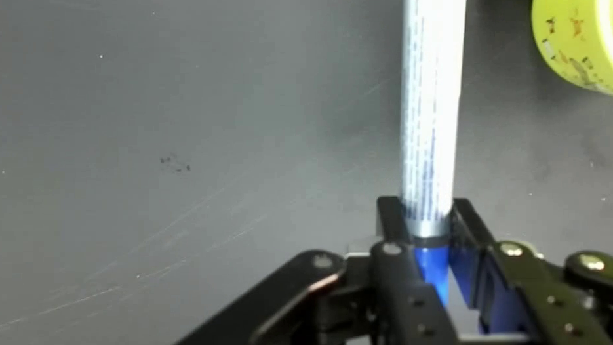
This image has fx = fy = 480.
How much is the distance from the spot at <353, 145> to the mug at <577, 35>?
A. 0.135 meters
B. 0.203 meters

A

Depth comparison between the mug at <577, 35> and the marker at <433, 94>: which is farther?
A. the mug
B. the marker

A

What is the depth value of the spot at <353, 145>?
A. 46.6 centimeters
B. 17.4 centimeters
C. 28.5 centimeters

C

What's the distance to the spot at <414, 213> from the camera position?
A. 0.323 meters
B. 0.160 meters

B

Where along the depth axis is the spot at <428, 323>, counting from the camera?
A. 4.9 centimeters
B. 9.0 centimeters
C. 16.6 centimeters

B

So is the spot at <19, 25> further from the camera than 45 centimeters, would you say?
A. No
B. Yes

A

